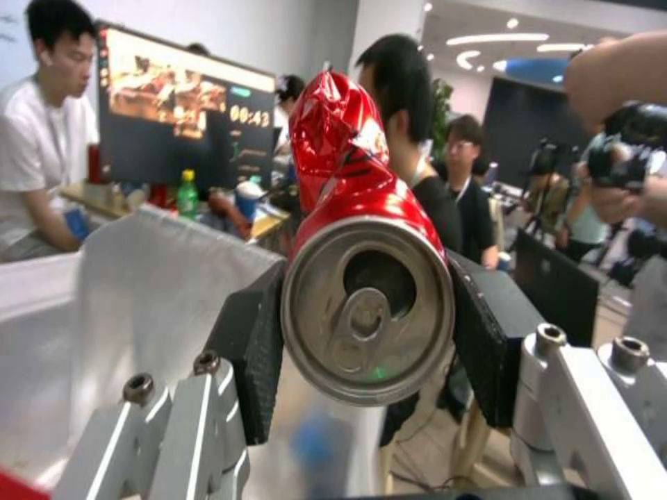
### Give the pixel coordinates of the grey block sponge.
I'd need a view that shows the grey block sponge, and this one doesn't.

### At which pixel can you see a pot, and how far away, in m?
I'd need a view that shows the pot, and this one doesn't.

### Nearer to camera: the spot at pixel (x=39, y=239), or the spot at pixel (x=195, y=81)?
Of the spot at pixel (x=39, y=239) and the spot at pixel (x=195, y=81), the shallower in depth is the spot at pixel (x=195, y=81).

